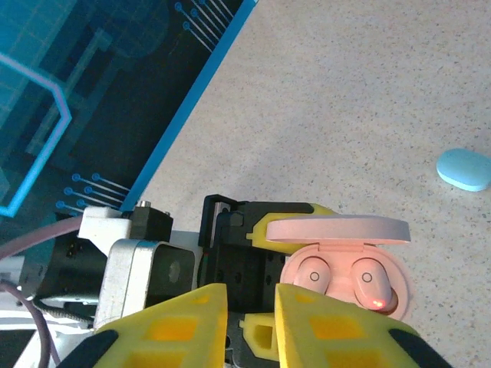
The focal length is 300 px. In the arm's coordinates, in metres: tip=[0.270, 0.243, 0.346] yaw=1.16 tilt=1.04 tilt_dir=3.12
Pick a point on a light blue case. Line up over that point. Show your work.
Light blue case: pixel (464, 170)
Going straight down, the gripper lands at: (409, 325)
Gap right in the picture ≈ 0.099 m
Gap up in the picture ≈ 0.160 m
Picture right, in the arm's axes = (cos(yaw), sin(yaw)) = (cos(1.16), sin(1.16)) = (0.399, 0.917)
Picture up, in the arm's axes = (-sin(yaw), cos(yaw)) = (-0.917, 0.399)
Move = gap right × picture right + gap up × picture up = 0.099 × (0.399, 0.917) + 0.160 × (-0.917, 0.399) = (-0.107, 0.155) m
Goal = tip + move = (0.270, 0.243) + (-0.107, 0.155) = (0.163, 0.398) m
Distance to move = √((-0.107)² + 0.155²) = 0.188 m
Lined up before the move (within 0.02 m)? 0.188 ≥ 0.02, so no
